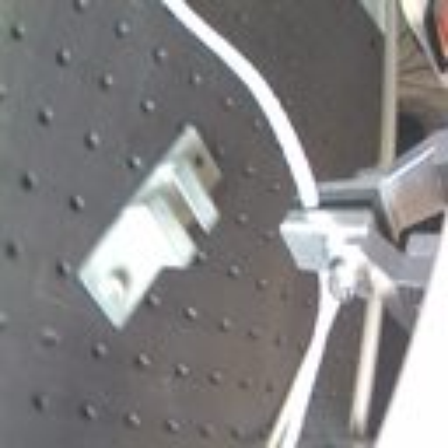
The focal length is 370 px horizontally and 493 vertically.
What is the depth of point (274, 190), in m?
0.244
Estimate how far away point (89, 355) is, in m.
0.164
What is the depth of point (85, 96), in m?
0.167
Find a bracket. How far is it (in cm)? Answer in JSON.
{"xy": [155, 225], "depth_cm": 16.1}
